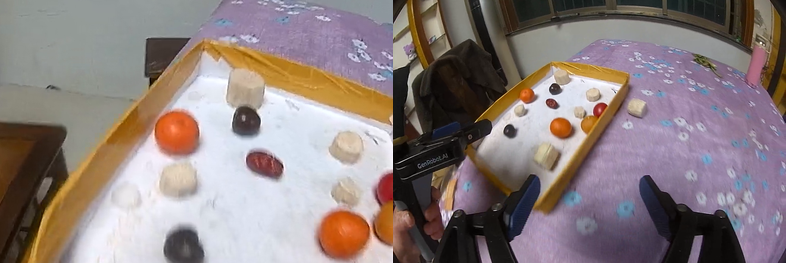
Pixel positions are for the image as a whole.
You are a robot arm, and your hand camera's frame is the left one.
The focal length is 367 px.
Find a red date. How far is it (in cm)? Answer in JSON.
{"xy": [265, 164], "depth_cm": 27.7}
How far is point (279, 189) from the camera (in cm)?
27.7
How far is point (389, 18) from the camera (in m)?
1.17
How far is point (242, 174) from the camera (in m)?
0.28
